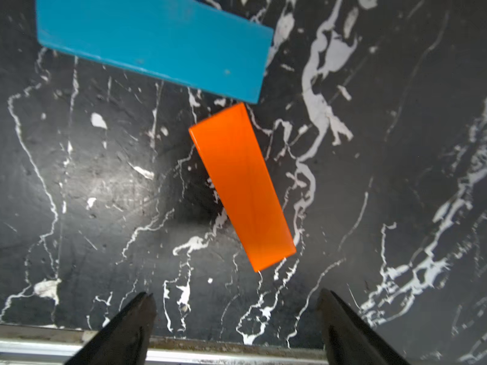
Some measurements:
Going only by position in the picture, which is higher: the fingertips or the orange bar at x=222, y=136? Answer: The orange bar at x=222, y=136.
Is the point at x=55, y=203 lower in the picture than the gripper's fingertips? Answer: No.
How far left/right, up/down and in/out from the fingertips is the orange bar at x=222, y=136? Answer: Left: 0.9cm / up: 6.3cm / forward: 3.4cm.
